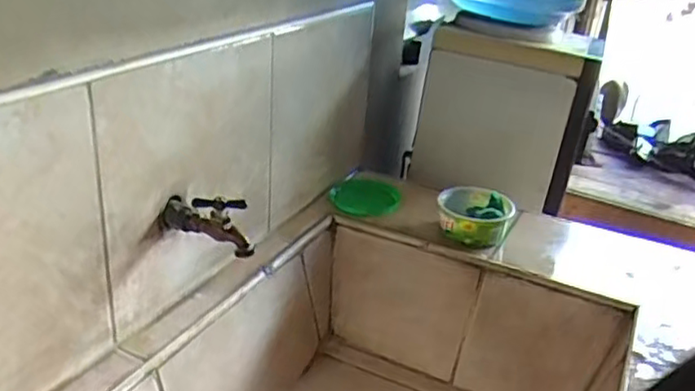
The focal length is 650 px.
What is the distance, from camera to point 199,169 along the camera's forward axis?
782 millimetres

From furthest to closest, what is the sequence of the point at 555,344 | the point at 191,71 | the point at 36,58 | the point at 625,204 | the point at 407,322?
the point at 625,204 > the point at 407,322 > the point at 555,344 > the point at 191,71 > the point at 36,58

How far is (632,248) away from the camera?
0.979 meters

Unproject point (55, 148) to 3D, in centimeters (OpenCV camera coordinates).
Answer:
(-25.9, -4.1, 57.6)

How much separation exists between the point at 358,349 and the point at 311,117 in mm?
367

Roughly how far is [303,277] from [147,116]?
38.6cm

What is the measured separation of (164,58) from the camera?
26.41 inches

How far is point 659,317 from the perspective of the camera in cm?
96.0

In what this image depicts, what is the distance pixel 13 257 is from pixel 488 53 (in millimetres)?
890

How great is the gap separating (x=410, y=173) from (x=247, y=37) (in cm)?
57.6

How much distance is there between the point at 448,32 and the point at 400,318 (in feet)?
1.707

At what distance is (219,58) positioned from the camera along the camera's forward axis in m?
0.740

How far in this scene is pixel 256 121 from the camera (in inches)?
34.09

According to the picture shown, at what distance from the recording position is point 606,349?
87.0 centimetres

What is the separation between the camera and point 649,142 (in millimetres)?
2115

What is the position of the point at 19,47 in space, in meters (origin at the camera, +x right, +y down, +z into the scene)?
(-0.267, -0.121, 0.531)

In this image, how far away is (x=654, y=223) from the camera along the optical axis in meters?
1.710

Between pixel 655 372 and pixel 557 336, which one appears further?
pixel 557 336

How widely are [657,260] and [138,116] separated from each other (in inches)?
30.21

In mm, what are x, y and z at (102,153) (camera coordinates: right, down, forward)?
(-238, -41, 631)

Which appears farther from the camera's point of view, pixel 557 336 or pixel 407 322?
pixel 407 322

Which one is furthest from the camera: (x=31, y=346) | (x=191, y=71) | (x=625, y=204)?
(x=625, y=204)

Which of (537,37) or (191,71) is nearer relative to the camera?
(191,71)
